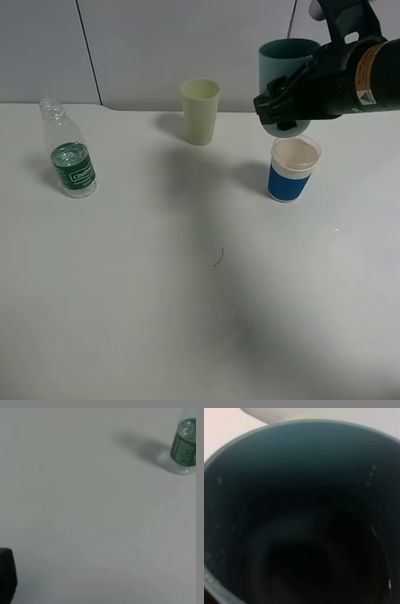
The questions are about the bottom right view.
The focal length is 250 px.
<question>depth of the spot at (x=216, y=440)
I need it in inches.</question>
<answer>17.2 inches</answer>
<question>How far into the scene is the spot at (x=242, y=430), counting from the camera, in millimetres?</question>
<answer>458 millimetres</answer>
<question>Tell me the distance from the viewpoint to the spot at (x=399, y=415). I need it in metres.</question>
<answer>0.393 metres</answer>
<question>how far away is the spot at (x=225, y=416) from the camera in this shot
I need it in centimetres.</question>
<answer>47.9 centimetres</answer>
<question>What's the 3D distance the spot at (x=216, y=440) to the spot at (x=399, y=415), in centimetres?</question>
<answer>30.9 centimetres</answer>
